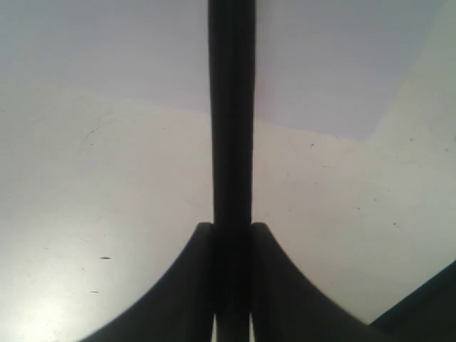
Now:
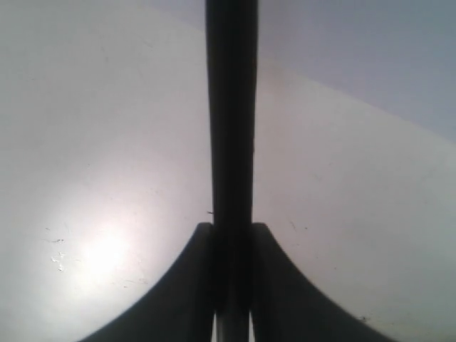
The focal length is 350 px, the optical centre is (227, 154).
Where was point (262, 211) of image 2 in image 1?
[152, 247]
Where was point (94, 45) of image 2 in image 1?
out of view
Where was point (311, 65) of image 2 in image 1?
[152, 113]
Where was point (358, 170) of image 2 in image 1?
hidden
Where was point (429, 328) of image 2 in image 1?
hidden
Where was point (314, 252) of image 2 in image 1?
hidden
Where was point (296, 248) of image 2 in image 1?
hidden
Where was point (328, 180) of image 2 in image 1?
[201, 208]
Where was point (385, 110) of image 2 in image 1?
hidden
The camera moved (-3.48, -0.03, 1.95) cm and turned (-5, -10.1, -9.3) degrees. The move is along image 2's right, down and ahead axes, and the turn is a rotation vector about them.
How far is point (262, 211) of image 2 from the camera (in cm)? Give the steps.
Match in image 1: (152, 247)
Lens distortion: small
Corrected for the turn = (152, 247) rotated by (5, 10.1, 9.3) degrees = (204, 205)
Disparity in x = 204 - 262 = -58 px
Pixels from centre = 204 - 227 = -23 px
Depth = (focal length * move right - pixels from centre * move ahead) / disparity = (350 * (-3.48) - (-23) * 1.95) / (-58) = (-1218 - (-44.85)) / (-58) = -1173.15 / (-58) = 20.2 cm
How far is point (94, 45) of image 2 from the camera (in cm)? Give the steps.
Match in image 1: out of view, so can't triangulate
Depth: about 15.5 cm
